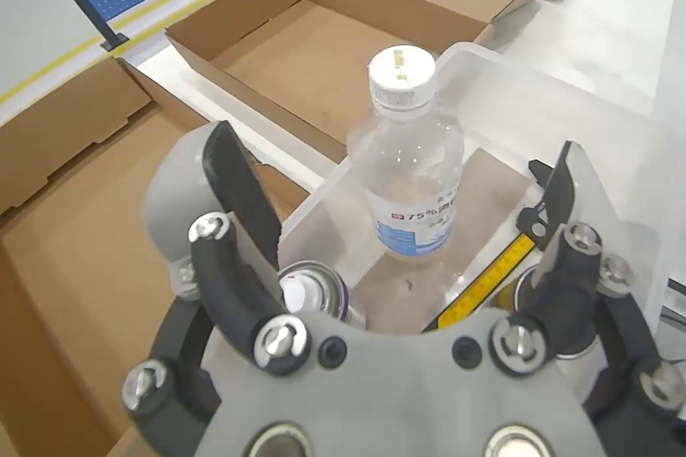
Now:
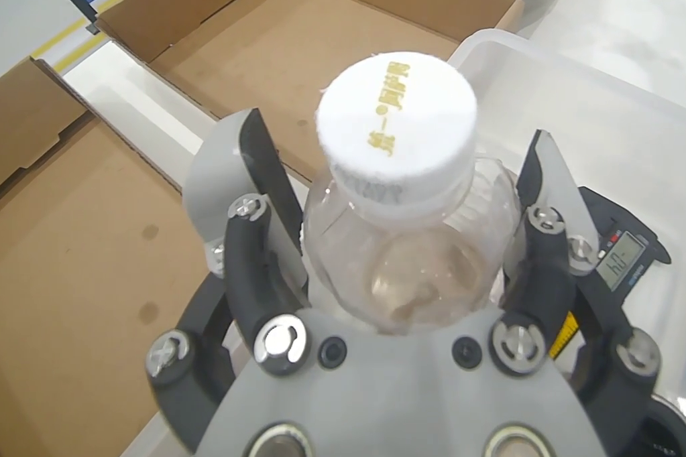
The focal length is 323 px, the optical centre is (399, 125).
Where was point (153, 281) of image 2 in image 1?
hidden
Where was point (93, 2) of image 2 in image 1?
[109, 20]
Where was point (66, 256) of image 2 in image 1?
[136, 208]
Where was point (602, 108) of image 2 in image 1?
[540, 96]
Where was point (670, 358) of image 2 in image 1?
hidden
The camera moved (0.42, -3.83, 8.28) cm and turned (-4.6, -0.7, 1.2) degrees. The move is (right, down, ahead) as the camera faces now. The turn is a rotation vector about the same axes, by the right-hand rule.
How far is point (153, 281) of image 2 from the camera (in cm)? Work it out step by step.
Same point in image 1: hidden, so can't triangulate
Estimated depth ≈ 21.4 cm
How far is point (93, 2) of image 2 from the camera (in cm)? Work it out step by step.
Same point in image 1: (109, 20)
Lens distortion: too large to triangulate
Estimated depth ≈ 168.7 cm
